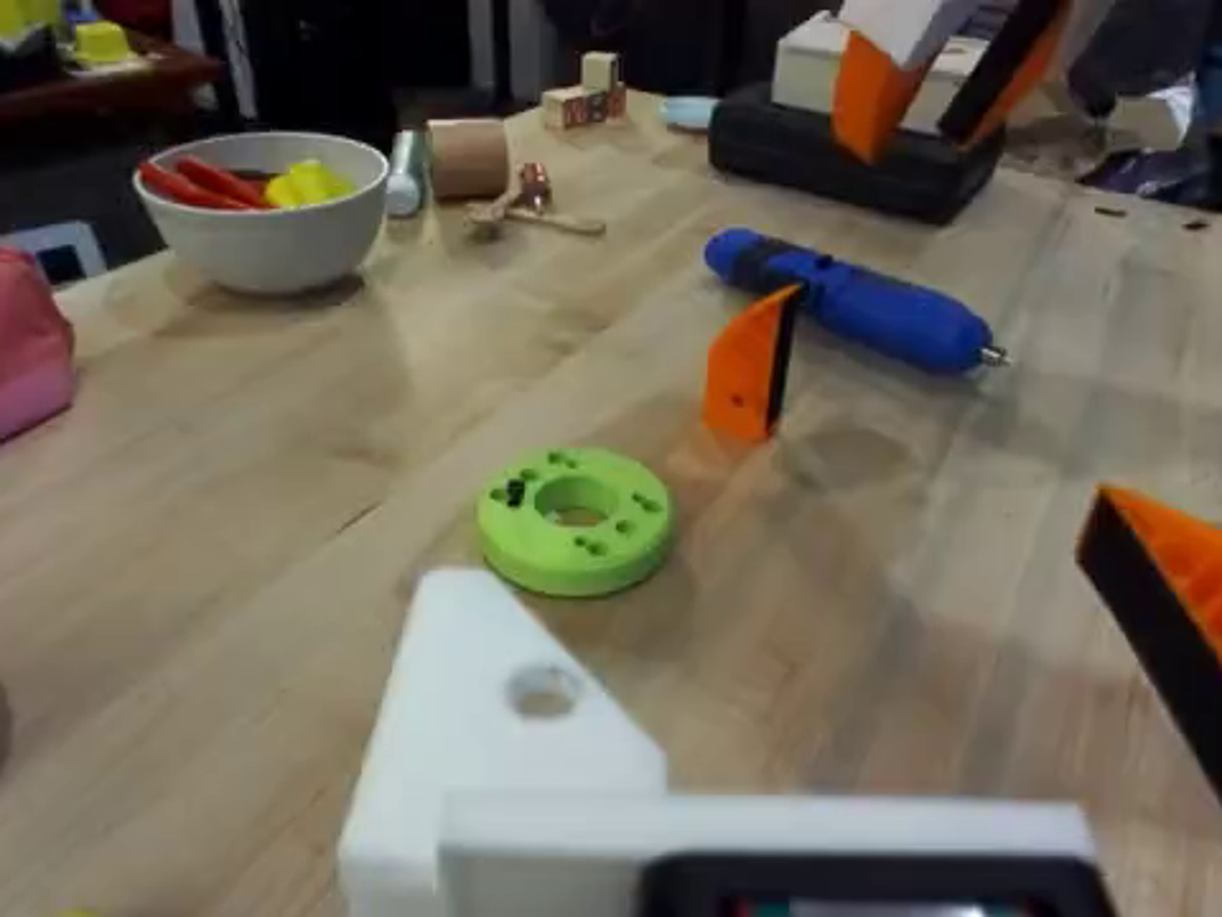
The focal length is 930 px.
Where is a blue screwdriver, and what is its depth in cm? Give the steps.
Pixel: (879, 309)
Endpoints: (708, 242), (1009, 362)
Size in pixels = sqrt((1009 - 708)**2 + (362 - 242)**2) = 324 px
Real size ~ 21.5 cm
Depth = focal length * real size / size in pixels = 930 * 21.5 / 324 = 61.7 cm
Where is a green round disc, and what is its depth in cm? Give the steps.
Pixel: (574, 510)
Endpoints: (477, 522), (673, 522)
Size in pixels = 673 - 477 = 196 px
Real size ~ 8.7 cm
Depth = focal length * real size / size in pixels = 930 * 8.7 / 196 = 41.3 cm
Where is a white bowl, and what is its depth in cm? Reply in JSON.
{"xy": [273, 253], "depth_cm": 55.8}
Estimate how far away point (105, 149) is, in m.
3.198
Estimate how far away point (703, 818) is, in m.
0.102
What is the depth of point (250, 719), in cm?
34.2
